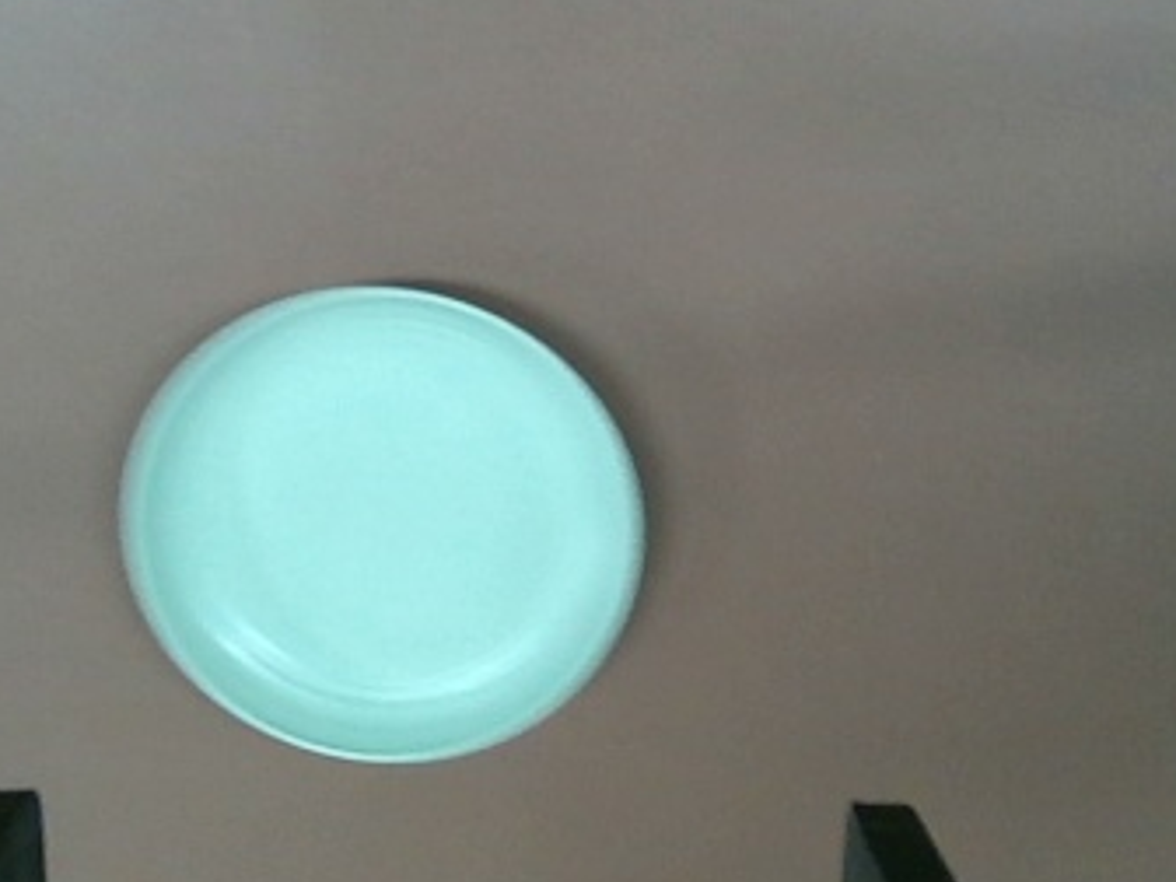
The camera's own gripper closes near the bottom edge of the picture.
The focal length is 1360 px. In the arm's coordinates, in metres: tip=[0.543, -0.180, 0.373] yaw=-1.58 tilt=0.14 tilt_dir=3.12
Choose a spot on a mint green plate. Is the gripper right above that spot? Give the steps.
Mint green plate: pixel (376, 516)
Where the gripper would land: (506, 298)
Error right in the image: about -0.056 m
Error up in the image: about -0.089 m
Image right, in the arm's axes = (cos(yaw), sin(yaw)) = (cos(-1.58), sin(-1.58)) = (-0.009, -1.000)
Image up, in the arm's axes = (-sin(yaw), cos(yaw)) = (1.000, -0.009)
Move = error right * image right + error up * image up = -0.056 * (-0.009, -1.000) + (-0.089) * (1.000, -0.009) = (-0.088, 0.057) m
Goal = tip + move = (0.543, -0.180) + (-0.088, 0.057) = (0.455, -0.123) m
Length of the move = sqrt((-0.088)^2 + 0.057^2) = 0.105 m
Lined up (within 0.02 m)? 0.105 >= 0.02, so no
